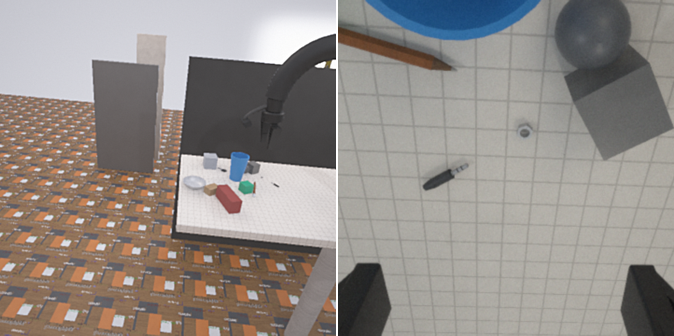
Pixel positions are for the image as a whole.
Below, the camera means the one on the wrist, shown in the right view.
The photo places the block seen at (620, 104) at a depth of 19.1 centimeters.
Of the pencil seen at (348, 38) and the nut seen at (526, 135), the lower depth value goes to the pencil.
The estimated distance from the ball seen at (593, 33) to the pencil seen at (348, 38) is 13.4 centimeters.
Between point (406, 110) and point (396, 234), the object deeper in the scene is point (396, 234).
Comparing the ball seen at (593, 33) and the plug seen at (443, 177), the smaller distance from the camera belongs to the ball.
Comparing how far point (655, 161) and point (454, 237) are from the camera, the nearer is point (655, 161).
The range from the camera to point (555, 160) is 25.9 centimeters.
